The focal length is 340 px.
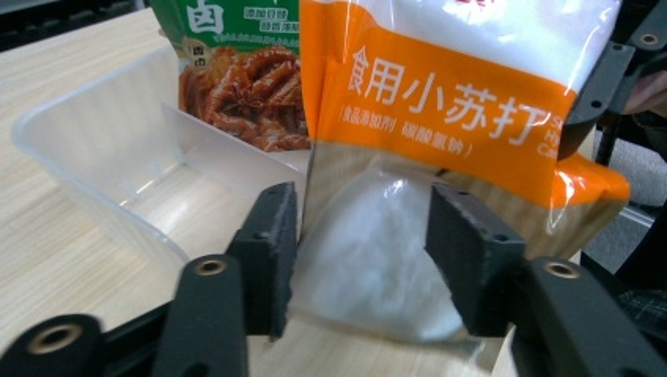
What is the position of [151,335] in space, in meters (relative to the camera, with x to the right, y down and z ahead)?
(-0.034, 0.027, 0.063)

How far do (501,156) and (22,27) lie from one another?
2.26 metres

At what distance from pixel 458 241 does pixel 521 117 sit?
6.4cm

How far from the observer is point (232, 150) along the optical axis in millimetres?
236

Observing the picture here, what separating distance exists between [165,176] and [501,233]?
270 mm

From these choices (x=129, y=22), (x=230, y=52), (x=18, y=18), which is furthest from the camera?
(x=18, y=18)

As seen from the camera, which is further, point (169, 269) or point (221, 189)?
point (221, 189)

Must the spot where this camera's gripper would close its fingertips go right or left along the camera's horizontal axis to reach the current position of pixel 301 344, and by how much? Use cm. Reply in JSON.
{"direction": "left", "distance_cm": 2.9}

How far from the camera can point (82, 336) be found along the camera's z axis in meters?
0.05

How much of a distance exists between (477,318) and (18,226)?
0.981ft

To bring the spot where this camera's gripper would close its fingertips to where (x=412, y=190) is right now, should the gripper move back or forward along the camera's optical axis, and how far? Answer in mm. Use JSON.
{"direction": "forward", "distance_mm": 26}

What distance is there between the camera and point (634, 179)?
1.42m

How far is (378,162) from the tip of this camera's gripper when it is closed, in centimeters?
3.5

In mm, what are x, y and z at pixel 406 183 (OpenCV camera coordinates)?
(30, -2, 140)

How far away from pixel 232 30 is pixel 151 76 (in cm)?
6.7

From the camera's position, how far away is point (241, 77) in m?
0.25

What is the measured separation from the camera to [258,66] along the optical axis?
244 mm

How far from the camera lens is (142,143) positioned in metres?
0.25

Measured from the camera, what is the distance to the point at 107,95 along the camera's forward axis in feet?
0.71

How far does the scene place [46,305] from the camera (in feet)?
0.67

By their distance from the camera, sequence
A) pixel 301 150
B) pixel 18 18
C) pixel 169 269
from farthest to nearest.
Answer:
pixel 18 18, pixel 301 150, pixel 169 269

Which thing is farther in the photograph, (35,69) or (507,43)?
(35,69)

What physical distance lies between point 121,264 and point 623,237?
1.53 metres

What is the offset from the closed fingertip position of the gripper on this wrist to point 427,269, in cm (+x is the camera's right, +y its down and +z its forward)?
(2.8, 2.5, 2.5)

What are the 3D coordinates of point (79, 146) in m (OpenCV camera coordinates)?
(-0.158, -0.026, 0.211)

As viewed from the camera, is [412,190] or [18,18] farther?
[18,18]

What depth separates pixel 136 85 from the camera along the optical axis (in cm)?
23.0
